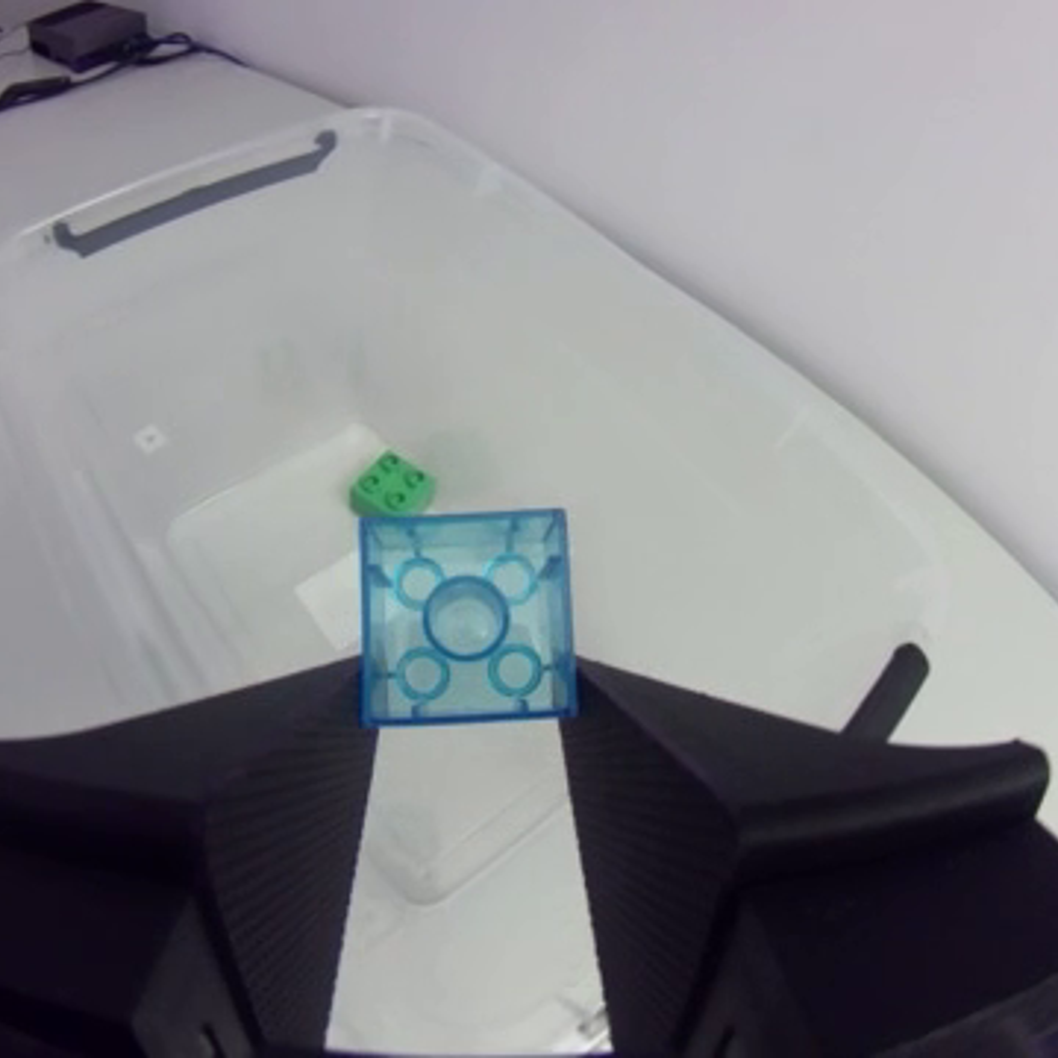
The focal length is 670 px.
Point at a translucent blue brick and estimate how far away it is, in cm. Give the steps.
Position in the image: (465, 612)
Opposite edges: (360, 622), (571, 613)
Apparent span = √((571 - 360)² + (622 - 613)²) = 211 px
True span ≈ 3.2 cm
Distance = focal length · true span / apparent span = 670 · 3.2 / 211 = 10.2 cm
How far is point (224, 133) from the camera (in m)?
0.554
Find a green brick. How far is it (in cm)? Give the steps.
Position in the image: (398, 483)
Opposite edges: (351, 483), (433, 483)
Apparent span = 433 - 351 = 82 px
True span ≈ 4.1 cm
Distance = focal length · true span / apparent span = 670 · 4.1 / 82 = 33.5 cm
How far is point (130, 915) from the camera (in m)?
0.034
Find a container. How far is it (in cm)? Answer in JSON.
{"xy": [198, 192], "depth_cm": 21.9}
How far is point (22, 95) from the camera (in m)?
0.593
